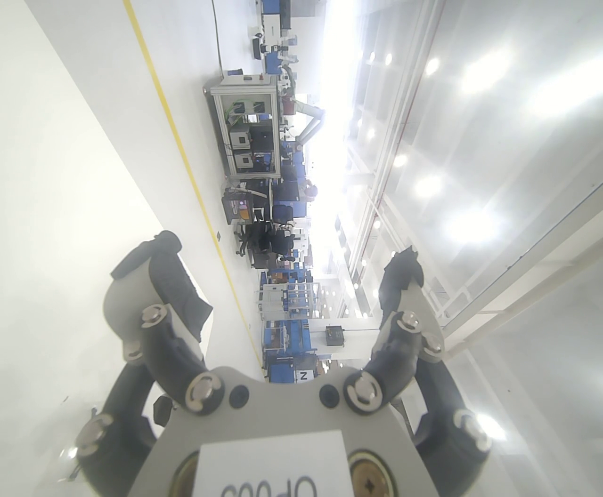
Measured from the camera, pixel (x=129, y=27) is 1.27 meters away.
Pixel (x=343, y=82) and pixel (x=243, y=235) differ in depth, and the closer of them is pixel (x=243, y=235).
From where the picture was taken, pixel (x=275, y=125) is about 2.72 meters away.
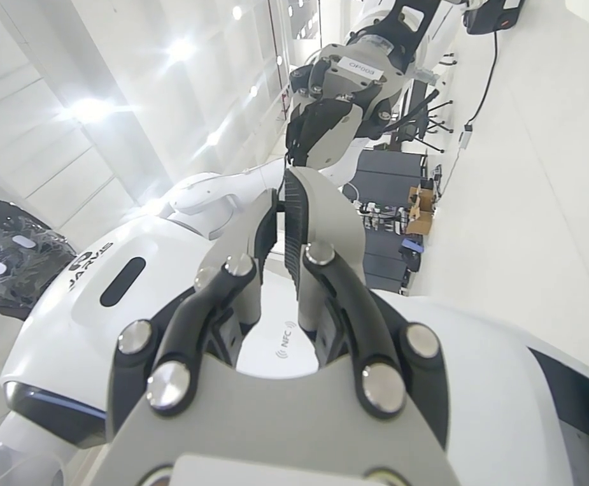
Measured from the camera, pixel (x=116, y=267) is 0.38 meters away.
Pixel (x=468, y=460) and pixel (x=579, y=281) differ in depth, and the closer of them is pixel (x=468, y=460).
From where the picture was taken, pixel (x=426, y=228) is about 4.36 meters away.
